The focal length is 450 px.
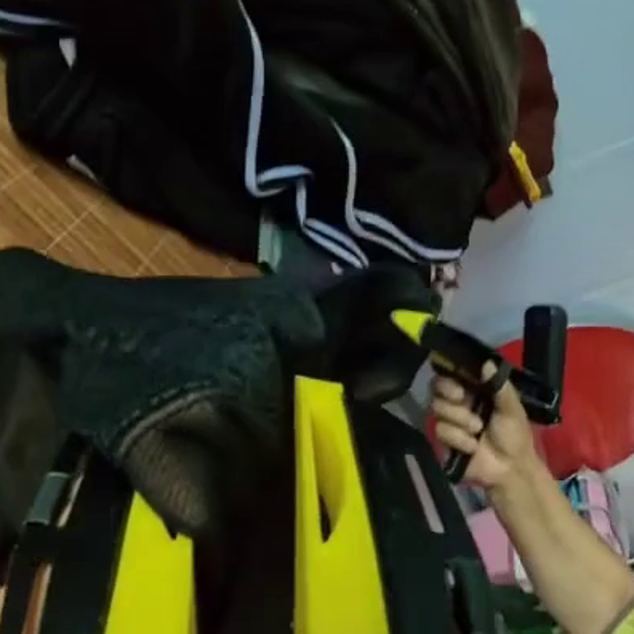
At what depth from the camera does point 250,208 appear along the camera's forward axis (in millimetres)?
413

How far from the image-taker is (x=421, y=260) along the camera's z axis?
54.9 cm

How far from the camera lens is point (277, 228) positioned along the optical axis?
0.431 m

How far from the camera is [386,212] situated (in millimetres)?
481

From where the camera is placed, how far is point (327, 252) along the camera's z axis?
0.465 metres
